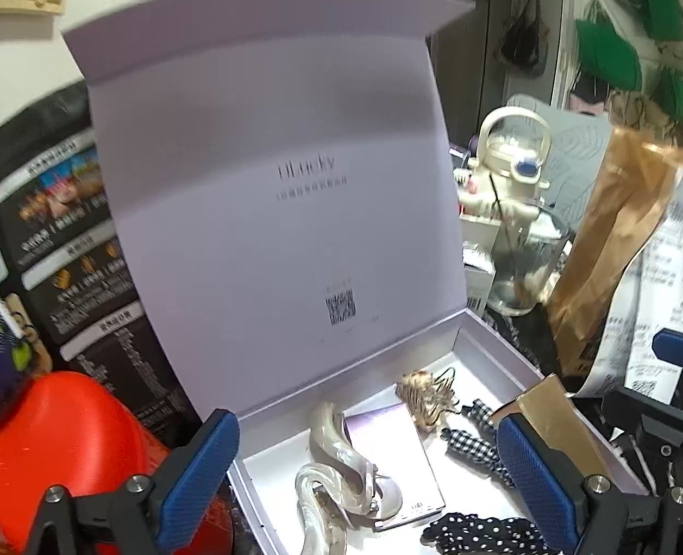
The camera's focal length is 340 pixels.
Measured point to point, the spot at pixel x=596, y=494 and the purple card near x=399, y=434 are 18.3 cm apart.
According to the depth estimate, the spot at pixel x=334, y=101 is 18.2 cm from the camera.
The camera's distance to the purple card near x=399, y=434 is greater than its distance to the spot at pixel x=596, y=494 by 17.1 cm.
